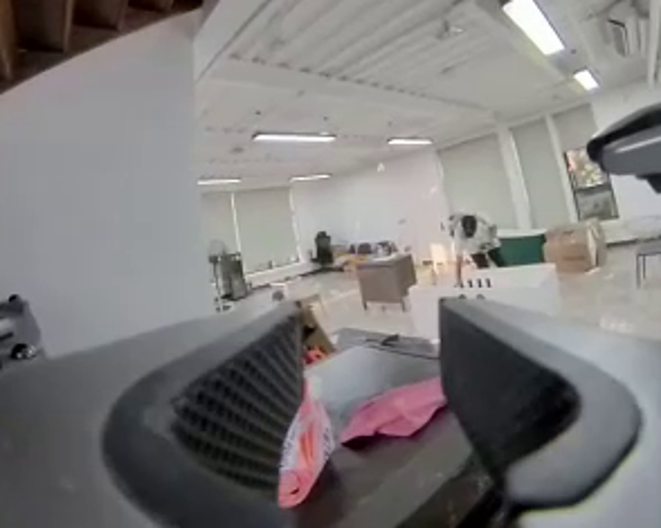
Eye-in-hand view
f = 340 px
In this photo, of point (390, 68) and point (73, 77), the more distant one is point (390, 68).
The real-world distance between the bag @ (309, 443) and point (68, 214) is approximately 1.37 m.
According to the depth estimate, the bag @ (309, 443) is 0.50 m from the camera.
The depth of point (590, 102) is 3.57 m.
